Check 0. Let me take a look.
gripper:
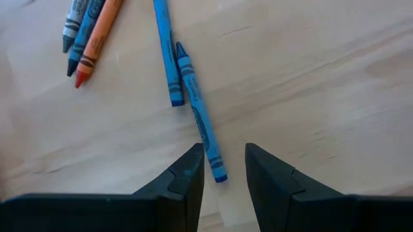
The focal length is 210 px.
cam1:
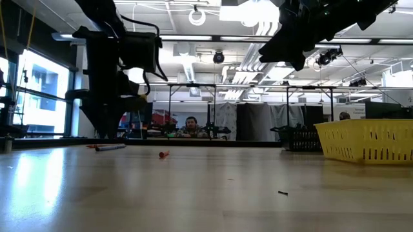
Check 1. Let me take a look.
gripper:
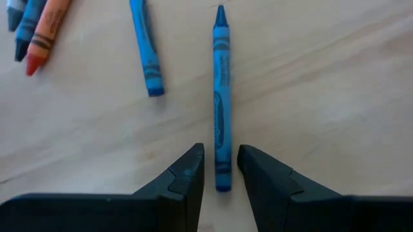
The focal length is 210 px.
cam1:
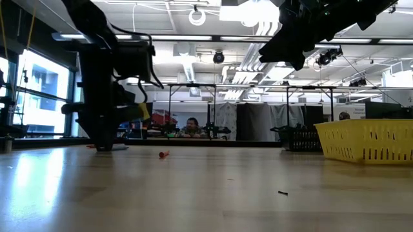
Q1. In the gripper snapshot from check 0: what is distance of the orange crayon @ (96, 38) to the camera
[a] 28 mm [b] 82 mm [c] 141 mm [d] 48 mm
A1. c

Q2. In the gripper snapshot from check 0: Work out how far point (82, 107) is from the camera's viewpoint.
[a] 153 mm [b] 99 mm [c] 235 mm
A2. a

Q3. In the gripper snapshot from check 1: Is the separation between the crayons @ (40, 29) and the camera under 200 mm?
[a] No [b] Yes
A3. b

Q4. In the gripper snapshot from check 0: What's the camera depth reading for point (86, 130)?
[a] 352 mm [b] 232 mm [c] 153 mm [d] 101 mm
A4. c

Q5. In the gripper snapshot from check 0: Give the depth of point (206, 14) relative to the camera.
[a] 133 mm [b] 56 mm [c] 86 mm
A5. a

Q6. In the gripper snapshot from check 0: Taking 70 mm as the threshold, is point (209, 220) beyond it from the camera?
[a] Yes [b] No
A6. a

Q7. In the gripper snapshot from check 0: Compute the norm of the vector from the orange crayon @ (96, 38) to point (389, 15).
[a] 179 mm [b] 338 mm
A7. a

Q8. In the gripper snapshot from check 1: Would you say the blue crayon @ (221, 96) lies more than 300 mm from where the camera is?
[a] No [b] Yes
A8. a

